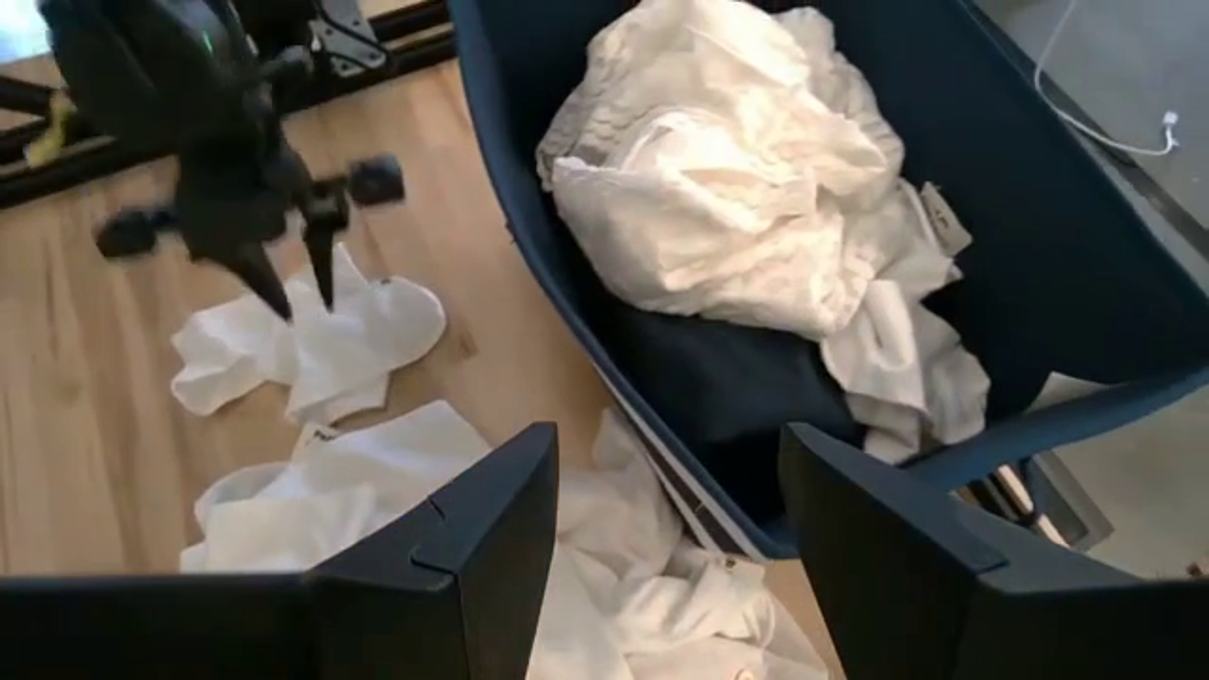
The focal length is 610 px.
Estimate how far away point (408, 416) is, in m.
0.52
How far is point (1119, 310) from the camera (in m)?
0.32
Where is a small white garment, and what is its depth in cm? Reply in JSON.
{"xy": [333, 352], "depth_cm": 53.9}
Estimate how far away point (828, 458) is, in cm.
8.8
